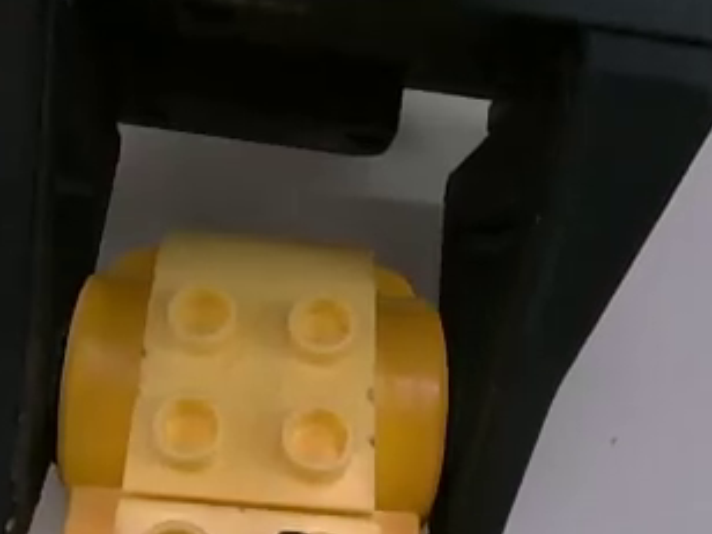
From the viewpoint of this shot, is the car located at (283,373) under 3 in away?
No
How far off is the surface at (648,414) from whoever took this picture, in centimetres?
17.0
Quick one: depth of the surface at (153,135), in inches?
7.4
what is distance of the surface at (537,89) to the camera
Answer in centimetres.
12.1
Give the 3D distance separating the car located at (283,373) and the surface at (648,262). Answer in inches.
3.9
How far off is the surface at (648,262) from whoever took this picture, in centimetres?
18.9
